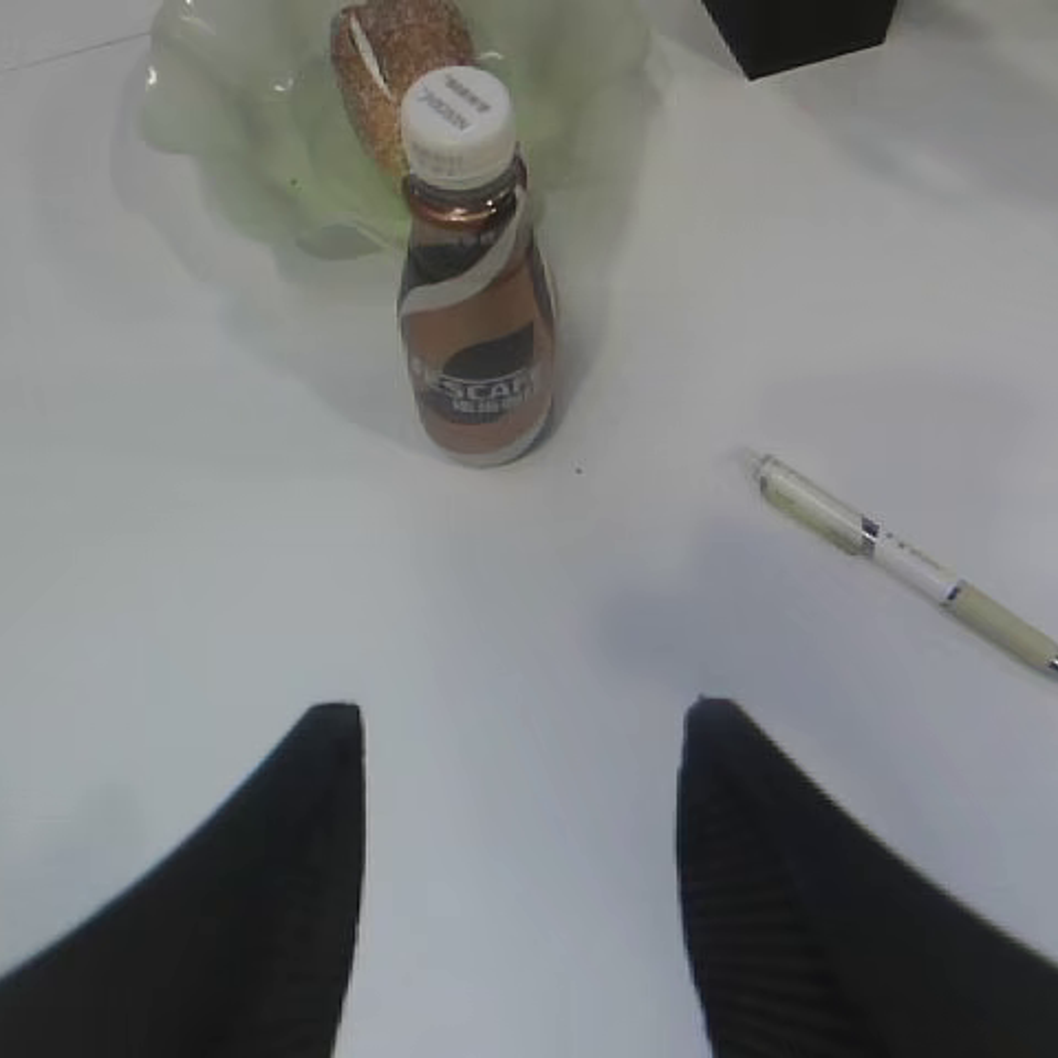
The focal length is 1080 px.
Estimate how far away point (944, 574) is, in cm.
39.2
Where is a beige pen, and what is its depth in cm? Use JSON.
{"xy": [785, 486], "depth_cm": 41.0}
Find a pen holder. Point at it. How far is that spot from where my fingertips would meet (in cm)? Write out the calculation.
Where the fingertips would meet: pixel (521, 780), depth ≈ 12.0 cm
Pen holder: pixel (794, 42), depth ≈ 50.4 cm
Forward = object depth − fingertip depth = 50.4 − 12.0 = 38.4 cm
Right of the fingertips ≈ 13.3 cm
Down from the fingertips ≈ -24.0 cm
Straight-line distance = √(forward² + right² + down²) = √(38.4² + 13.3² + (-24.0)²) = 47.2 cm
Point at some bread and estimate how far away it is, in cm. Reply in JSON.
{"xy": [389, 42], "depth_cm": 45.4}
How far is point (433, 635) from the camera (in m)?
0.400
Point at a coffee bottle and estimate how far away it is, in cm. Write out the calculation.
Position in the image: (477, 287)
Edge pixels: (406, 265), (543, 265)
Apparent span = 543 − 406 = 137 px
Real span ≈ 4.4 cm
Depth = focal length × real span ÷ apparent span = 1080 × 4.4 ÷ 137 = 34.7 cm
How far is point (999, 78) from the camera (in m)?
0.506
